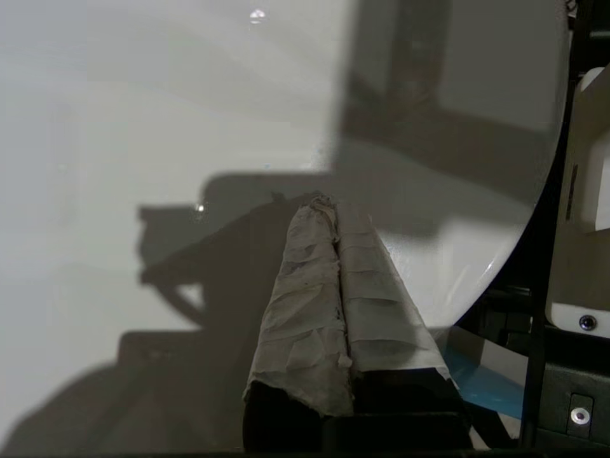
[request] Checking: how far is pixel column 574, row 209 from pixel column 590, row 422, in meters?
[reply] 0.156
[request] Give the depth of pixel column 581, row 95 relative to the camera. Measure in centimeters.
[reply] 32.6
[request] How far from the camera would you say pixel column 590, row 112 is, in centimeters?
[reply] 30.4
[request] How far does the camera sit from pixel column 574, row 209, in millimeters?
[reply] 302
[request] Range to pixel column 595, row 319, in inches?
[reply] 12.1
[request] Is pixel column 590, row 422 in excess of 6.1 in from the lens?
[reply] Yes.
